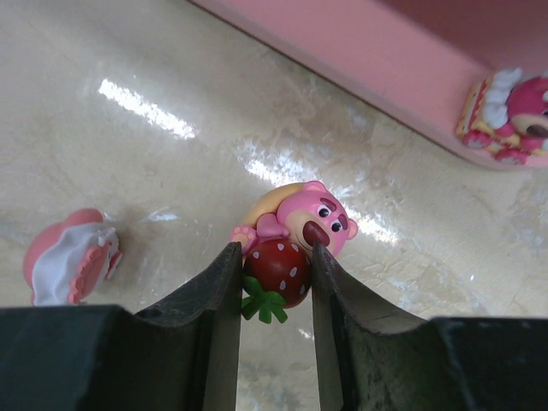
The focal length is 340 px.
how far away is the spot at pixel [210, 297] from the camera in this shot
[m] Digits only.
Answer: 0.08
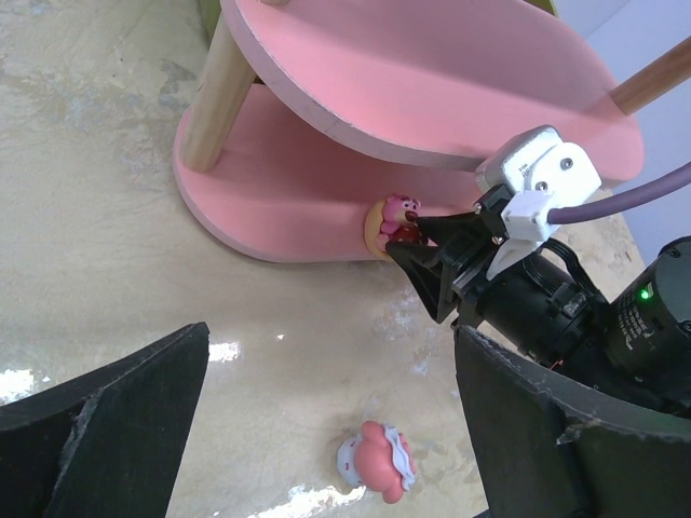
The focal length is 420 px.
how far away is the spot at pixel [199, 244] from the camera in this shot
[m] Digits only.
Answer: 0.35
